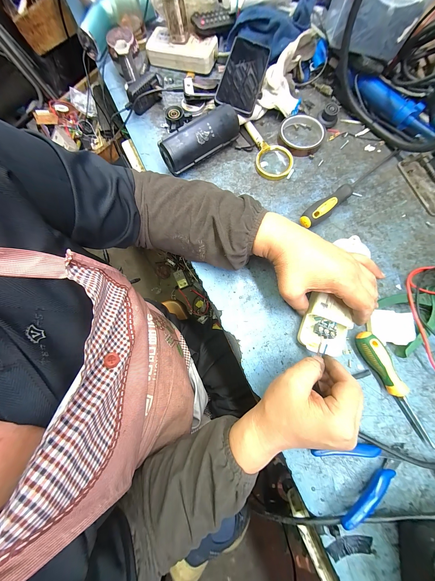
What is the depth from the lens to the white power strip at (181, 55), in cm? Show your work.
Edges: (146, 42), (216, 56)
True size across the view ~ 15.9 cm
Size in the image = sqrt((216 - 146)**2 + (56 - 42)**2) = 71 px
Focal length ~ 190 px
Distance from the camera = focal length * true size / size in the image = 190 * 15.9 / 71 = 42.5 cm
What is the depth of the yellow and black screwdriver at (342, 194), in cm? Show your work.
Edges: (299, 220), (395, 155)
True size across the view ~ 20.7 cm
Size in the image = sqrt((395 - 299)**2 + (220 - 155)**2) = 116 px
Distance from the camera = focal length * true size / size in the image = 190 * 20.7 / 116 = 33.9 cm
